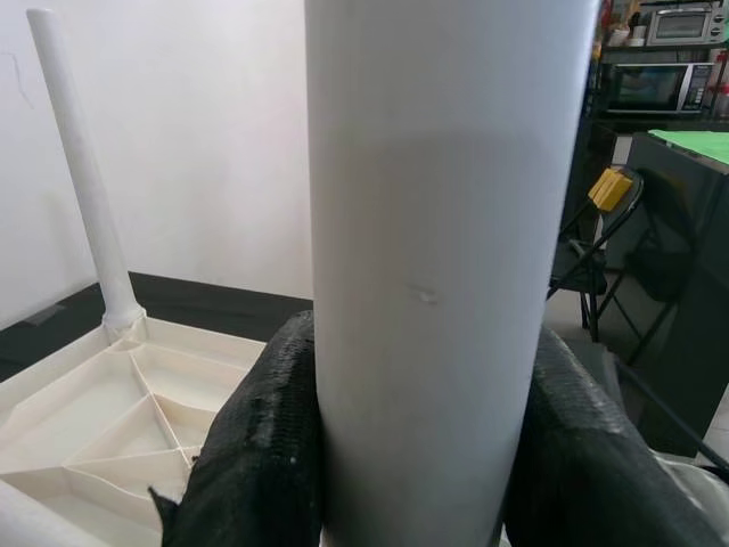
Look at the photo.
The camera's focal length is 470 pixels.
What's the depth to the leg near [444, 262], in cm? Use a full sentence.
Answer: Measured from the camera, the leg near [444, 262] is 5.3 cm away.
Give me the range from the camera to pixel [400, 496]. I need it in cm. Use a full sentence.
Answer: From the lens, pixel [400, 496] is about 6.2 cm away.
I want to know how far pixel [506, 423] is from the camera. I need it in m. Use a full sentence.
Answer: Pixel [506, 423] appears at a camera distance of 0.060 m.
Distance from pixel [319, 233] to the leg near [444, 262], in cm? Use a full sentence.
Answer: Measured in 3D, the distance from the leg near [444, 262] to pixel [319, 233] is 1.6 cm.
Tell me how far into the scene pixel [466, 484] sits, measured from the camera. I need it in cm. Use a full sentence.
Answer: Pixel [466, 484] appears at a camera distance of 6.1 cm.
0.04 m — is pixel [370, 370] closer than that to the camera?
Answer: No.
